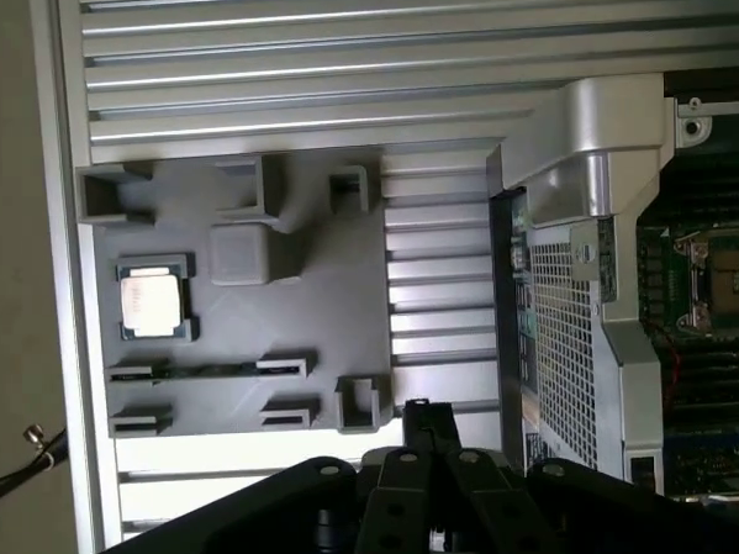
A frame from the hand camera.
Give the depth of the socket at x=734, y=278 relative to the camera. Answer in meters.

0.339m

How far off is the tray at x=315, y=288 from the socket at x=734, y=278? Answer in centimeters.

30.0cm

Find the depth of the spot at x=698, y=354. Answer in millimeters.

341mm

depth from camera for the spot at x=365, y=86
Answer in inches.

14.0in

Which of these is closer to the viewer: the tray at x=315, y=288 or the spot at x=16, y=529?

The tray at x=315, y=288

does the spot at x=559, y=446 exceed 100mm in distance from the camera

Yes

